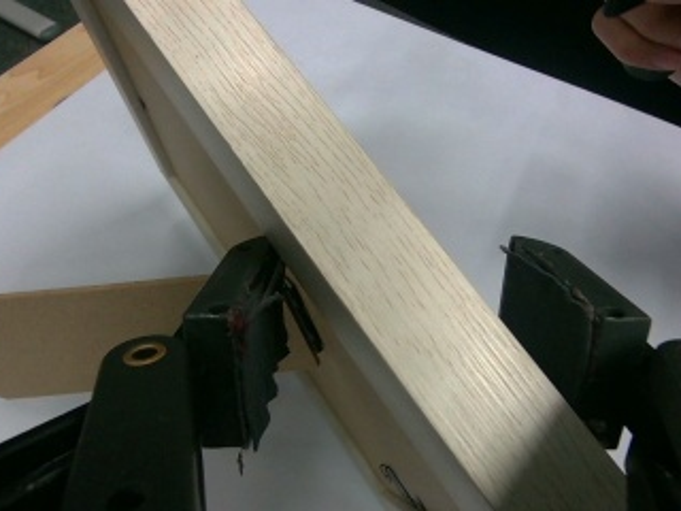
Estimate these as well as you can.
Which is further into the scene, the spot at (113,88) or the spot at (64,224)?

the spot at (113,88)

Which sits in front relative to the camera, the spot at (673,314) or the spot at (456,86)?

the spot at (673,314)

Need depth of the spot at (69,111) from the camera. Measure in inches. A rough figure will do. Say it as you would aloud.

fourteen inches

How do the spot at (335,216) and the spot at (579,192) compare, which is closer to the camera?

the spot at (335,216)

